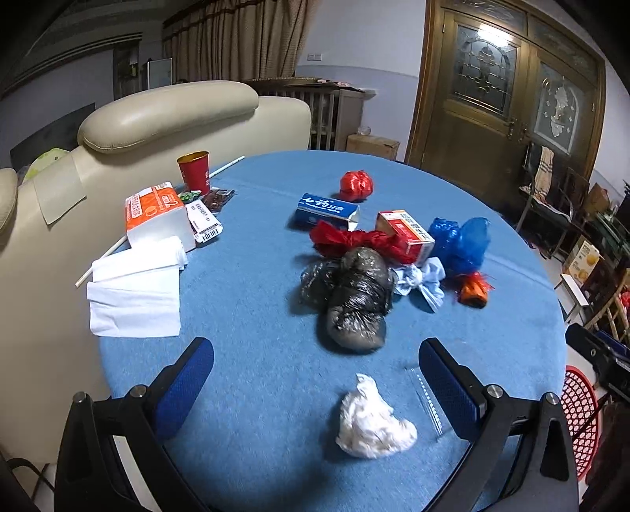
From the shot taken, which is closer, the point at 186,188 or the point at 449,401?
the point at 449,401

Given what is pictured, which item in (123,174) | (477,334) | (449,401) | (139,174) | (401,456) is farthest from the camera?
(139,174)

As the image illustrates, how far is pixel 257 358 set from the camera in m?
0.207

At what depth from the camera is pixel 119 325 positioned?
0.203m

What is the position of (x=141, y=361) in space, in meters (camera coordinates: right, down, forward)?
(-0.172, 0.091, 0.185)

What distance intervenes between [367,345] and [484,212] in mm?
540

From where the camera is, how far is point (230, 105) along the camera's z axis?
0.503m

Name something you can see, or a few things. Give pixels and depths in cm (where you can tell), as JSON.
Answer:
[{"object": "blue table", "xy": [245, 276], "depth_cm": 28.3}, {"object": "thin clear strip", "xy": [427, 398]}, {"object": "red ball", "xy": [354, 184], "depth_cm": 41.3}, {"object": "white tissue wad", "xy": [373, 420], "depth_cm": 14.1}]

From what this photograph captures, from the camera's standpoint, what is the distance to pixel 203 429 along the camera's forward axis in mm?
150

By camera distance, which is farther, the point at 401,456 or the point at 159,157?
the point at 159,157

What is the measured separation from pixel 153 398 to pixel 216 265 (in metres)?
0.252

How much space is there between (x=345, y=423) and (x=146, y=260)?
0.888 ft

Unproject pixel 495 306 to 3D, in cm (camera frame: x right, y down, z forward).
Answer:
(25.3, 5.0, 26.7)

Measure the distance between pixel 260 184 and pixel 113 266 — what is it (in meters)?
0.350

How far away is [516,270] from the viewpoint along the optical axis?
332 mm

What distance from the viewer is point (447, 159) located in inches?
82.30

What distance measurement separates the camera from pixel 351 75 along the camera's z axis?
1922mm

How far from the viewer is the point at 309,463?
0.459 feet
